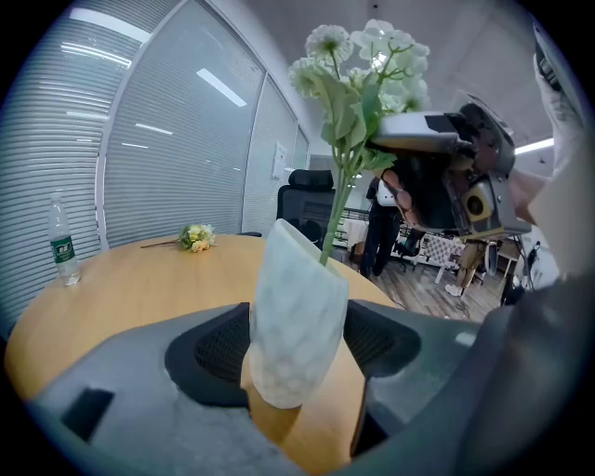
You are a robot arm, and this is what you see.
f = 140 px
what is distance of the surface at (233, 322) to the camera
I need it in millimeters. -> 64 millimeters.
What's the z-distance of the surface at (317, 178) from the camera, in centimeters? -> 101.8 centimeters.
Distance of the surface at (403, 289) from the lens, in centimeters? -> 166.7 centimeters.
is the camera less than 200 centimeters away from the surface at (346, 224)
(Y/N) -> N.
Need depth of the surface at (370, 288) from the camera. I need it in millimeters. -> 384 millimeters.
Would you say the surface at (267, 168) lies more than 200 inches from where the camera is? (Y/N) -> N.
